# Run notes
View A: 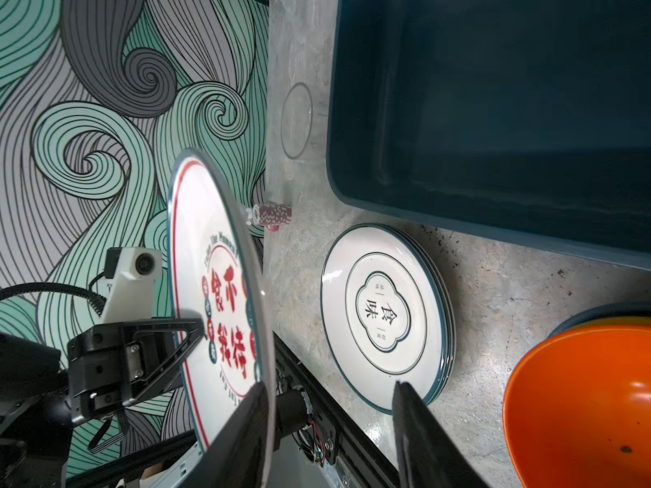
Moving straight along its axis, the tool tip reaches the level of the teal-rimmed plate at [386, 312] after 0.19 meters.
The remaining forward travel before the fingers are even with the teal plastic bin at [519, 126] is 0.16 meters.
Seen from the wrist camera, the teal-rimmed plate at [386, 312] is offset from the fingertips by 0.07 meters to the right.
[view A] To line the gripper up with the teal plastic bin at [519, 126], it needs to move 0.15 meters to the right.
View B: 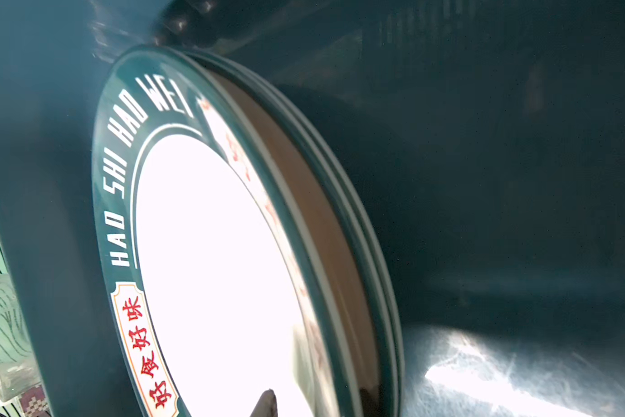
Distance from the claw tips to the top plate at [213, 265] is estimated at 0.07 meters.
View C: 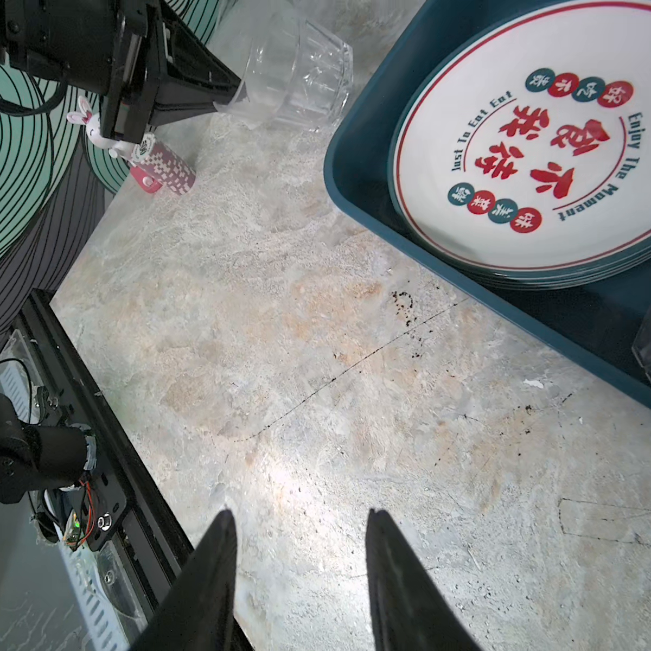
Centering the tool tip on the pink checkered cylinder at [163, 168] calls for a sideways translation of 0.16 meters to the left.
